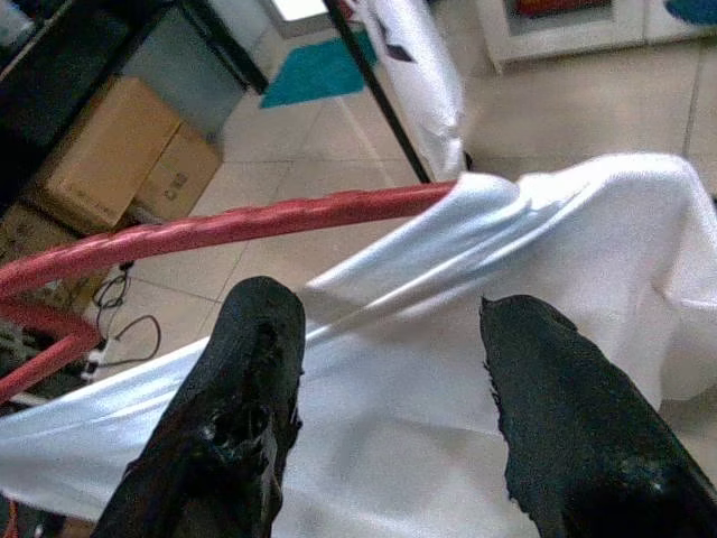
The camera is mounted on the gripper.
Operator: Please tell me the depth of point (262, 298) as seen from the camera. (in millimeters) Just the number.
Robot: 90
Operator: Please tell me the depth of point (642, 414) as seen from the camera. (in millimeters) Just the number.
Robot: 61
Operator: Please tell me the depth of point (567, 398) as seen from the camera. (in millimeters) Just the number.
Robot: 65
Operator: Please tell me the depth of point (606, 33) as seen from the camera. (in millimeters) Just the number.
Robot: 1009
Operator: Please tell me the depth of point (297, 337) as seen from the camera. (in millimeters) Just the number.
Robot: 87
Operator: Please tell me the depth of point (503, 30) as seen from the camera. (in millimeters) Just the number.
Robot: 1100
